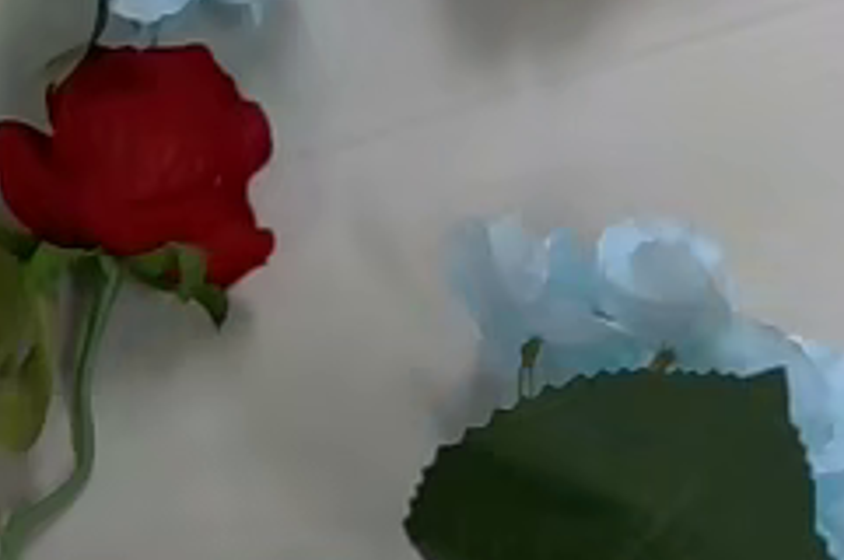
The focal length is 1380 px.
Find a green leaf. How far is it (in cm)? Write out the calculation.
Pixel: (684, 544)
Edge pixels: (418, 547), (824, 547)
Apparent span = 824 - 418 = 406 px
Real span ~ 8.7 cm
Depth = focal length * real span / apparent span = 1380 * 8.7 / 406 = 29.6 cm
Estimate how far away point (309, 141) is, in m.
0.453
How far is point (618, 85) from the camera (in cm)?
45.1
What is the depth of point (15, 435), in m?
0.388
